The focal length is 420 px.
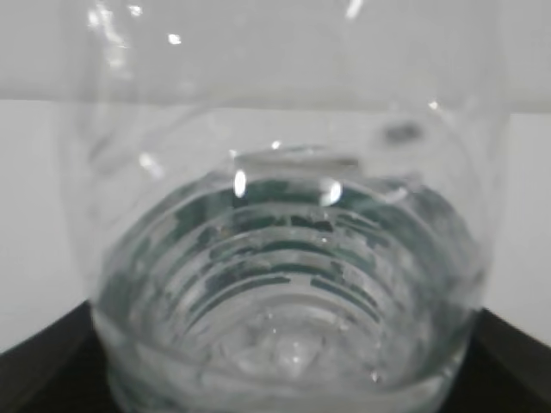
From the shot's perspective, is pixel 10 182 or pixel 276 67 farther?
pixel 276 67

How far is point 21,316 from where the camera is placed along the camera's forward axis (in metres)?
0.186

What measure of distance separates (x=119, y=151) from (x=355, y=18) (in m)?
0.206

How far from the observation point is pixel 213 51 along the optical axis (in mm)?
357

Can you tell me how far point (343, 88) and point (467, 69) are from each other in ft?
0.313

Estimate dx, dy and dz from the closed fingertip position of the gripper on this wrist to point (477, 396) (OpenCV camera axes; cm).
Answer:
(3.8, 1.2, -4.3)

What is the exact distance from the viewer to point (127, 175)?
29.9 centimetres

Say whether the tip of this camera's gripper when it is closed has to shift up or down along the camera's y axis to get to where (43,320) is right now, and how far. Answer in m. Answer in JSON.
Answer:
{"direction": "down", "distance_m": 0.030}

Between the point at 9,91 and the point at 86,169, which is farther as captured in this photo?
the point at 9,91

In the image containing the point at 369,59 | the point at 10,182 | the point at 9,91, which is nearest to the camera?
the point at 10,182

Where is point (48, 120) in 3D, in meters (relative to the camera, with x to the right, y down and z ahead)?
(-0.192, -0.059, 0.357)

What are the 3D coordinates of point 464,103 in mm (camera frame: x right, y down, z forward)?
(151, -70, 344)

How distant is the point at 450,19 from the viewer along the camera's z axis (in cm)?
31.1

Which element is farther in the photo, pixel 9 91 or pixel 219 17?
pixel 9 91

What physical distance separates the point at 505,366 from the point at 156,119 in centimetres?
33.5

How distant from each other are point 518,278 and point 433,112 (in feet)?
0.616

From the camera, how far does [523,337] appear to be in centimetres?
8.1

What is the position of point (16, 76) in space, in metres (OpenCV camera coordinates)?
(-0.248, -0.109, 0.406)

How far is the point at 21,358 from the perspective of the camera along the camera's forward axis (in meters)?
0.073

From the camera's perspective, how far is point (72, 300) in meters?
0.191

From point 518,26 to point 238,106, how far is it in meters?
0.224

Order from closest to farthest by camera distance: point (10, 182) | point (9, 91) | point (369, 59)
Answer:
point (10, 182), point (369, 59), point (9, 91)

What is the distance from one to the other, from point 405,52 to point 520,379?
0.305 metres

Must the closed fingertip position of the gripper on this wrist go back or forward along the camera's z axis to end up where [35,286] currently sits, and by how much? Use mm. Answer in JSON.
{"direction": "forward", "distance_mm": 79}

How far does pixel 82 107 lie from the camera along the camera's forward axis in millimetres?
374

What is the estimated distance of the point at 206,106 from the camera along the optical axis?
0.380m

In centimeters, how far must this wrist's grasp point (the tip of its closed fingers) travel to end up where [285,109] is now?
26.5
